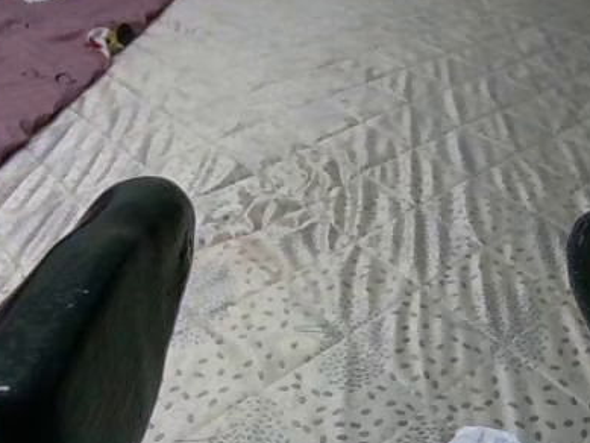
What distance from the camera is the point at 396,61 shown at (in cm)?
101.8

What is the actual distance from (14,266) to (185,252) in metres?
0.62

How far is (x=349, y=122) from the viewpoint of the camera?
862 mm

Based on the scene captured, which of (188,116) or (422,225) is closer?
(422,225)

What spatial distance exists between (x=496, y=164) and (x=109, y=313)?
2.465 ft

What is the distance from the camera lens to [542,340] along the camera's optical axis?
0.54 meters

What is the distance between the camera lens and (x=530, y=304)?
0.58 meters

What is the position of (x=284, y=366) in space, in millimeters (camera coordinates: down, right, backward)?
(124, -8, -541)

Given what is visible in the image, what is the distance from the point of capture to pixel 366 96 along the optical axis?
36.29 inches

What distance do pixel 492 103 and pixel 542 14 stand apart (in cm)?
42.4

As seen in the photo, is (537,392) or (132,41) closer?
(537,392)

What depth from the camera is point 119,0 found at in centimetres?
120.4

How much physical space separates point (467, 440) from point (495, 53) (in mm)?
779

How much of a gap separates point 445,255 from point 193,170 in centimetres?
33.6

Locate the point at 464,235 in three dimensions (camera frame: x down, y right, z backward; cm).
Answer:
(1.6, 18.4, -66.0)

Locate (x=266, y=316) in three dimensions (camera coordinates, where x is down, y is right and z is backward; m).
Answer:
(0.088, -0.026, -0.587)

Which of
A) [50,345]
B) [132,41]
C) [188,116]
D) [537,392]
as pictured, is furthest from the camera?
[132,41]

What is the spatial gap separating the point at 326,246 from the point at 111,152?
0.34 meters

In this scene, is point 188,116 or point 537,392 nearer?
point 537,392

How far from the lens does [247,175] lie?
772 millimetres

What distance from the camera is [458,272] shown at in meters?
0.62

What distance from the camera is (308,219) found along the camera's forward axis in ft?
2.29

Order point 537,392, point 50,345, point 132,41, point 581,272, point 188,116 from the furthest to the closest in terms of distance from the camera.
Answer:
1. point 132,41
2. point 188,116
3. point 537,392
4. point 581,272
5. point 50,345
